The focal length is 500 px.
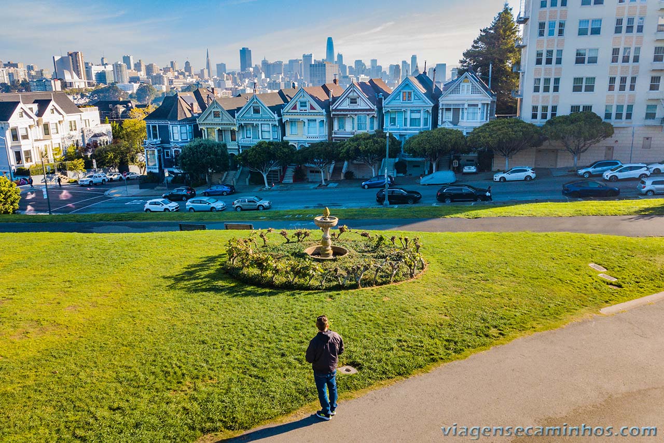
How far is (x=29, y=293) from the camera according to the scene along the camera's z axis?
17.2 meters

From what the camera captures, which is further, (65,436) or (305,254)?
(305,254)

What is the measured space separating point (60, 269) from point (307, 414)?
14.2 meters

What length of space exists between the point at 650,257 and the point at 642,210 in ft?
35.7

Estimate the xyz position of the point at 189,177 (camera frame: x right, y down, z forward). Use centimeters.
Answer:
(-1886, -585, 6625)

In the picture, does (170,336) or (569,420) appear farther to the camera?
(170,336)

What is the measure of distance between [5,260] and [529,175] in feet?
145

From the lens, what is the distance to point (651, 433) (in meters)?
9.63

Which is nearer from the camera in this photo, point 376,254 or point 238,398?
point 238,398

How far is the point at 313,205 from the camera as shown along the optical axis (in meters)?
46.0

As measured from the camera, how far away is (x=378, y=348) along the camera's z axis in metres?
13.0

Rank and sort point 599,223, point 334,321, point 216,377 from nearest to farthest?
point 216,377 → point 334,321 → point 599,223

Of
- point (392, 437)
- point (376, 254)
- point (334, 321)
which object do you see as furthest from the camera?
point (376, 254)

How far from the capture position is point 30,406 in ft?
35.3

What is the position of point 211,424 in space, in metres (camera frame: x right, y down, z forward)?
(-2.46, 4.14, 10.26)

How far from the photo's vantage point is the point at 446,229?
27.1 m

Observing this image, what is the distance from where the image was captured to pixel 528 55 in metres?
54.8

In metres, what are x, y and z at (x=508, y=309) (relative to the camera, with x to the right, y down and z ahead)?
(5.37, 2.69, 15.27)

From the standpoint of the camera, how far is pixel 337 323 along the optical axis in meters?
14.3

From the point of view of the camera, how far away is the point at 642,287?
1727 cm

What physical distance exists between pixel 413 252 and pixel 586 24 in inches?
1824

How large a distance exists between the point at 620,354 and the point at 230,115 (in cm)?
6161

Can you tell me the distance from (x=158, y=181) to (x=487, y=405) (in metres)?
67.5
